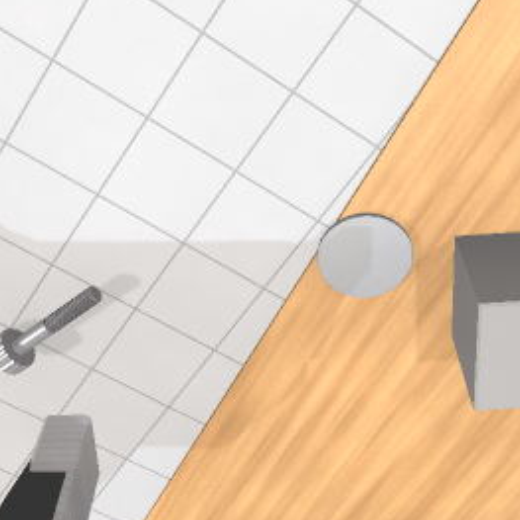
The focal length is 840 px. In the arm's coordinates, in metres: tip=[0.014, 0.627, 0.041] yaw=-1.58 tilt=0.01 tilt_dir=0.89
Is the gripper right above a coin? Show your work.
Coin: pixel (364, 256)
Spot straight below the gripper: (320, 159)
Gap right in the image: about 0.011 m
Gap up in the image: about -0.026 m
Image right, in the arm's axes = (cos(yaw), sin(yaw)) = (cos(-1.58), sin(-1.58)) = (-0.009, -1.000)
Image up, in the arm's axes = (-sin(yaw), cos(yaw)) = (1.000, -0.009)
Move = gap right * image right + gap up * image up = 0.011 * (-0.009, -1.000) + (-0.026) * (1.000, -0.009) = (-0.026, -0.011) m
Target = tip + move = (0.014, 0.627) + (-0.026, -0.011) = (-0.012, 0.616) m
Distance to move = sqrt((-0.026)^2 + (-0.011)^2) = 0.028 m
Lined up (within 0.02 m)? 0.028 >= 0.02, so no
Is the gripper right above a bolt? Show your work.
Bolt: pixel (24, 345)
Spot straight below the gripper: (320, 159)
Gap right in the image: about -0.080 m
Gap up in the image: about -0.051 m
Image right, in the arm's axes = (cos(yaw), sin(yaw)) = (cos(-1.58), sin(-1.58)) = (-0.009, -1.000)
Image up, in the arm's axes = (-sin(yaw), cos(yaw)) = (1.000, -0.009)
Move = gap right * image right + gap up * image up = -0.080 * (-0.009, -1.000) + (-0.051) * (1.000, -0.009) = (-0.050, 0.080) m
Target = tip + move = (0.014, 0.627) + (-0.050, 0.080) = (-0.036, 0.707) m
Distance to move = sqrt((-0.050)^2 + 0.080^2) = 0.094 m
Lined up (within 0.02 m)? 0.094 >= 0.02, so no
